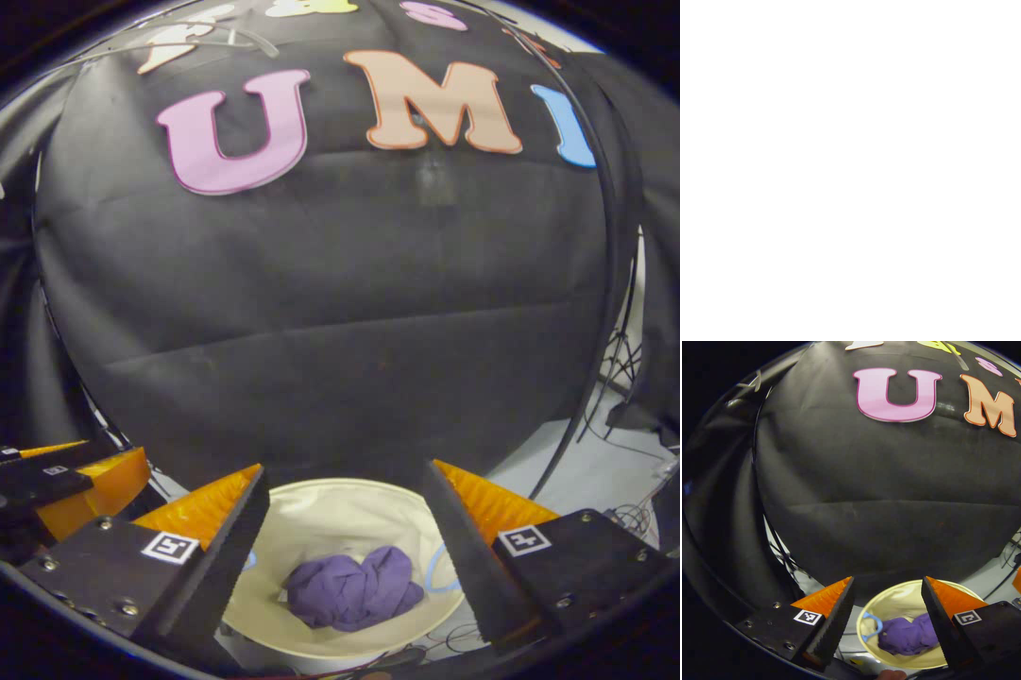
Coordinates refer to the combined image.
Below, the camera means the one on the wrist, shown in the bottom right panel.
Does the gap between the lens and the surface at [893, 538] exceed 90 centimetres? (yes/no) No.
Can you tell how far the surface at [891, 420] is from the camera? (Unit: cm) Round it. 36
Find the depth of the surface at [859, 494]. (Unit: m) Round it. 0.46
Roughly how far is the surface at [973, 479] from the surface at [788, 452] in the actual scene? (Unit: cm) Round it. 63
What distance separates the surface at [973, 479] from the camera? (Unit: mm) 388
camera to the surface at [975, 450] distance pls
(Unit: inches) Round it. 13
